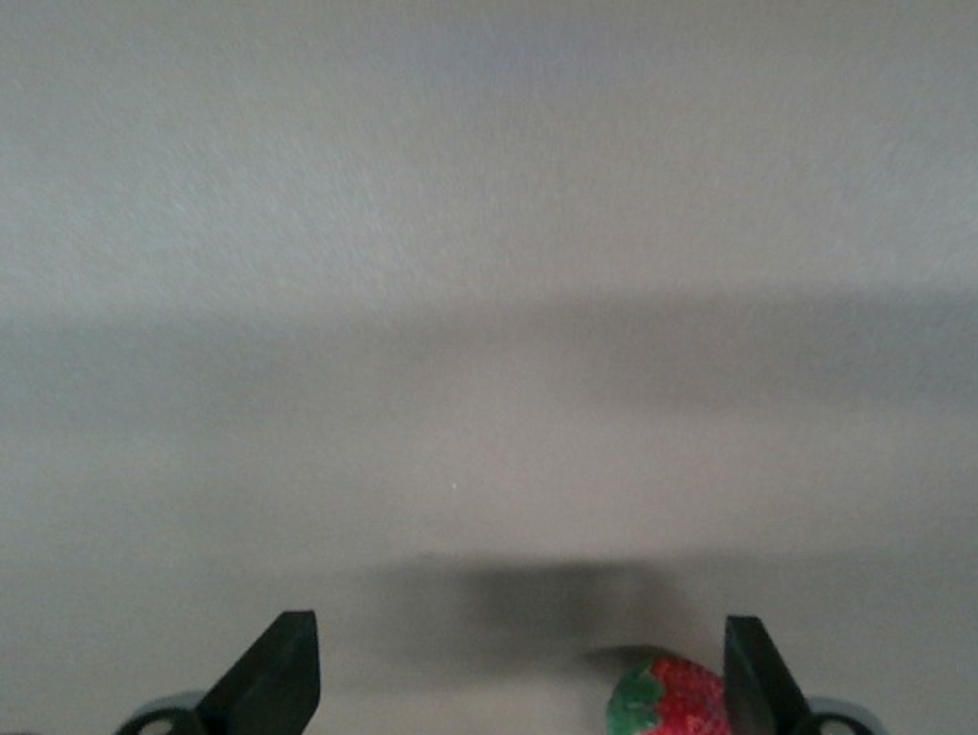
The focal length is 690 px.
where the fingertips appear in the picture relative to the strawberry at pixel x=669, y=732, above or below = above
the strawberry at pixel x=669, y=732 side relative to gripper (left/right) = right
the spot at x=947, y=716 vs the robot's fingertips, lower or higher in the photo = lower
